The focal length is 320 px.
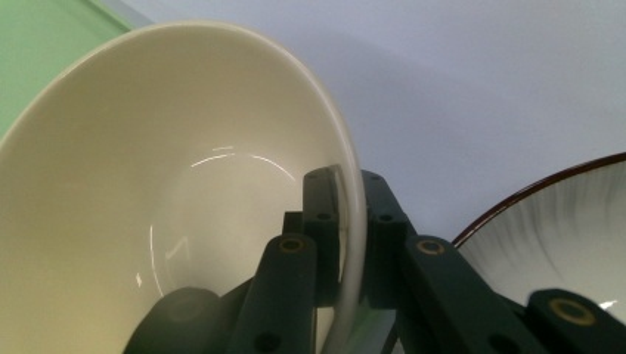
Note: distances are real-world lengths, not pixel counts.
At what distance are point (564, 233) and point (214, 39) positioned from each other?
11.4 cm

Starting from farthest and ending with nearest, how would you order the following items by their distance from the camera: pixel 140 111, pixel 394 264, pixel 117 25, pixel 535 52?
pixel 117 25 > pixel 535 52 > pixel 140 111 > pixel 394 264

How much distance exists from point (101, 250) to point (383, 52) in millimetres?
139

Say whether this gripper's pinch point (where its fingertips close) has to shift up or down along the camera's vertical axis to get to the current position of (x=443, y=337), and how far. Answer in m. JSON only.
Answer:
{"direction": "down", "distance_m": 0.018}

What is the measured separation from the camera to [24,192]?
0.309 ft

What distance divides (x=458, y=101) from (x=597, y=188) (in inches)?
2.28

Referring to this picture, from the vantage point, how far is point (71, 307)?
0.316 feet

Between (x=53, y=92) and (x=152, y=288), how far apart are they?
7.4cm

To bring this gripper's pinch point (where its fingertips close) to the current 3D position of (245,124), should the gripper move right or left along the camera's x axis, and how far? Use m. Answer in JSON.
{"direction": "left", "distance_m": 0.033}

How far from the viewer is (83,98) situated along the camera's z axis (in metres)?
0.10

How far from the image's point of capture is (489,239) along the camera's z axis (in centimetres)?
9.1

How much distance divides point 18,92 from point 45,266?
190 mm

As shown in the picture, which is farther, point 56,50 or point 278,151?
point 56,50

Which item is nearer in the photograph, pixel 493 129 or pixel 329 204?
pixel 329 204

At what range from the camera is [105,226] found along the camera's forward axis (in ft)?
0.38

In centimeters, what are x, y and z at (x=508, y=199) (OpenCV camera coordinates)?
(6.9, 0.8, 11.1)

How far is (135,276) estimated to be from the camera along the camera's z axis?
117 mm

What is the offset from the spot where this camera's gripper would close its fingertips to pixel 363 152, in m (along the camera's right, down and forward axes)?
(0.013, -0.019, 0.025)

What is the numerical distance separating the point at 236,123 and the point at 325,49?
0.07m

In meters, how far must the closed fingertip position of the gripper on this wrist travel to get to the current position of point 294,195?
0.02

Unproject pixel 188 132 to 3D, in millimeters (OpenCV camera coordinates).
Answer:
(-46, -17, 120)

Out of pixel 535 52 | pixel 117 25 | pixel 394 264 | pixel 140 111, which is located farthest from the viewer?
pixel 117 25

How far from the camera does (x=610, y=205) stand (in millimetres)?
90

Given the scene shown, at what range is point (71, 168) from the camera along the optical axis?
4.04 inches

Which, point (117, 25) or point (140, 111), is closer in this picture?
point (140, 111)

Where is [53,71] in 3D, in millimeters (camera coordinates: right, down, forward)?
(-172, -71, 211)

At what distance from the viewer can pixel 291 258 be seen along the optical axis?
6.4 cm
